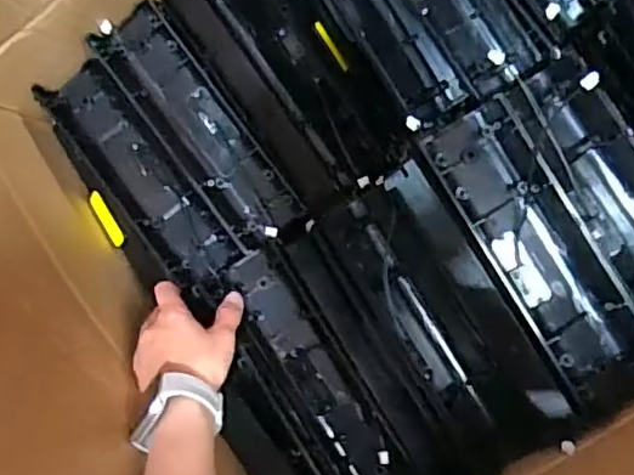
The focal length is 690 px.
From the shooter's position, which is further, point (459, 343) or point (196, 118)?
point (196, 118)

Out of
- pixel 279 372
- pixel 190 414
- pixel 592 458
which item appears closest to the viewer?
pixel 190 414

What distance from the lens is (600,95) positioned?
1.811ft

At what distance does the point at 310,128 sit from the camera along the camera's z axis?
636 mm

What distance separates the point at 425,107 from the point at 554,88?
0.115m

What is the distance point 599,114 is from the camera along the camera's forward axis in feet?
1.773

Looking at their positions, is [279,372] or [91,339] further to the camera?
[279,372]

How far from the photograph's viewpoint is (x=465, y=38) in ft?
2.001

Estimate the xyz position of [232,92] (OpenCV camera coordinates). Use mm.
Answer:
(-78, -133, 630)

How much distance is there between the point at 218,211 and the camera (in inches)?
24.46

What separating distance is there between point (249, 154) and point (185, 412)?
26.1cm

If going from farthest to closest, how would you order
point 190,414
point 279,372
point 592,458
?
point 279,372
point 592,458
point 190,414

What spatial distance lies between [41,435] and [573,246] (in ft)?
1.324

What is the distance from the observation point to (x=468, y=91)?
0.614 metres

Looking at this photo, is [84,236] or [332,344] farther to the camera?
[84,236]

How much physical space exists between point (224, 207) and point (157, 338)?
0.496ft

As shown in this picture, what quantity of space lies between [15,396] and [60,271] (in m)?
0.153

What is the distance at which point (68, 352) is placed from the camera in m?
0.491

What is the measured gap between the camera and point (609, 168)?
55.6cm

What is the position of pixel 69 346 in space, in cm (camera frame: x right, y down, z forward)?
(-18.1, 8.0, 49.7)

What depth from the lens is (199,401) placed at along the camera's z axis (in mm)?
472

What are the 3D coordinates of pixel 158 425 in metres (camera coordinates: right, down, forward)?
(-0.109, 0.129, 0.466)

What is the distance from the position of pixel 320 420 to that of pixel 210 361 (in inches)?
5.38
